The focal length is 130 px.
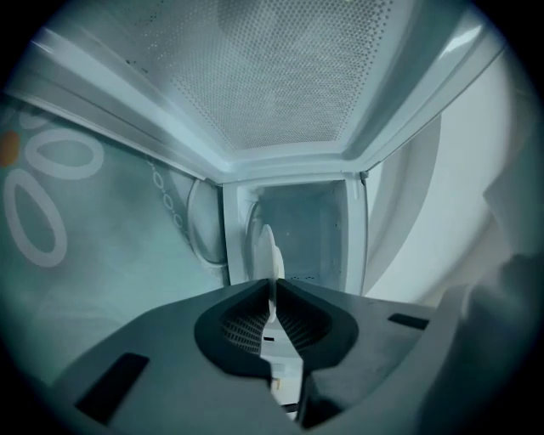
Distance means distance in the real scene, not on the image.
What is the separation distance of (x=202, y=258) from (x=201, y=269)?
0.057 feet

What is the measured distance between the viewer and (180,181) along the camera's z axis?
145 millimetres

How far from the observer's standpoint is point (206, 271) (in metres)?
0.186

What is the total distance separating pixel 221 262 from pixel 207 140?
200 mm

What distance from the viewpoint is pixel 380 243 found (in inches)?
28.49

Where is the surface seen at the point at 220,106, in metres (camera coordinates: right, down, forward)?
(-0.038, -0.082, 0.074)

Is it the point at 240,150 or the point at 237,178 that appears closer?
the point at 240,150

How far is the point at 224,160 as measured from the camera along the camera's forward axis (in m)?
0.146

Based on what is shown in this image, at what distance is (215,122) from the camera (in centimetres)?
8.9

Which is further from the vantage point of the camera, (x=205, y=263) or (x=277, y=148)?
(x=205, y=263)

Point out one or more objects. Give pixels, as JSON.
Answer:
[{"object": "dish", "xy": [269, 251]}]

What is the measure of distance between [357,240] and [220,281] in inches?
9.80

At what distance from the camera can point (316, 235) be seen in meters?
0.427

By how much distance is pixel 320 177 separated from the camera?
19.0cm

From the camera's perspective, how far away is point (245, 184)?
212 mm

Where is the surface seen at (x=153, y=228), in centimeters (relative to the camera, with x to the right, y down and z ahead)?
(-12.5, 1.2, 10.7)

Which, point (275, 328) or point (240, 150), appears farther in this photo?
point (275, 328)
